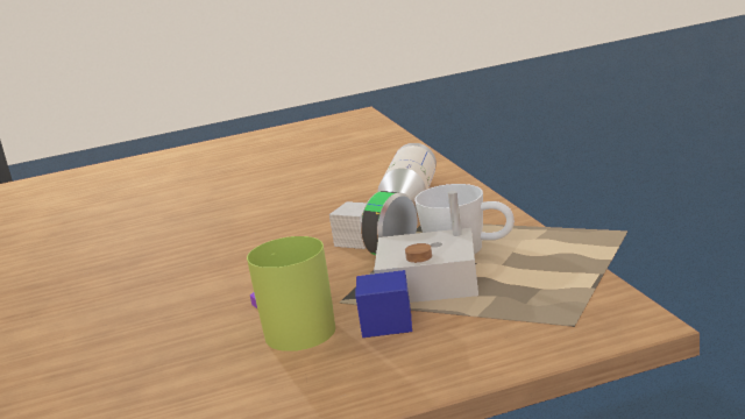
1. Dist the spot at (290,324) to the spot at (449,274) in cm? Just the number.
19
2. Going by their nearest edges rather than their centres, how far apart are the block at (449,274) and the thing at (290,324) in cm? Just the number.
6
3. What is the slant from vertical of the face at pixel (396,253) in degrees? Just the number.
90
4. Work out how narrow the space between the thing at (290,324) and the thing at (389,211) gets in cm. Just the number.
13
